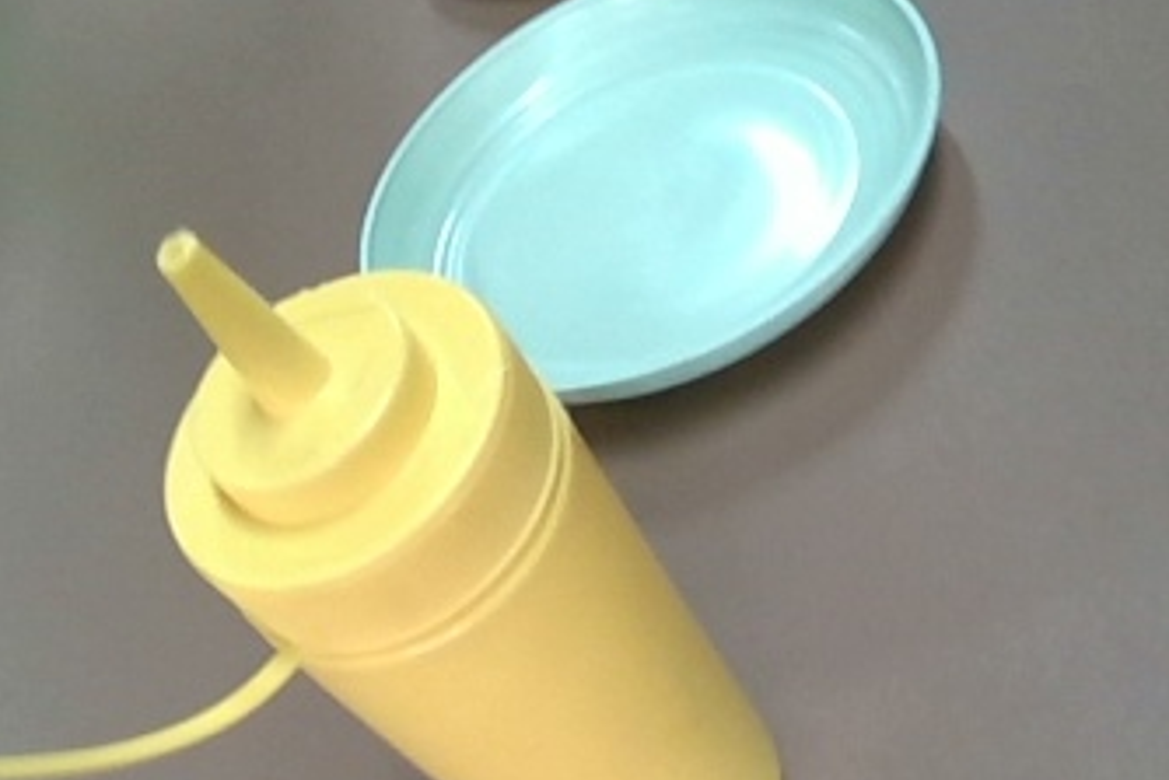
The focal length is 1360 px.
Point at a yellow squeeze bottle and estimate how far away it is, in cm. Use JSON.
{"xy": [390, 494], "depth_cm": 19.6}
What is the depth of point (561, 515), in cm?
21.1
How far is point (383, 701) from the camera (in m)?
0.223
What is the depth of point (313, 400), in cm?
20.0
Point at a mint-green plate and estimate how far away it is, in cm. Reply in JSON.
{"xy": [663, 173], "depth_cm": 45.8}
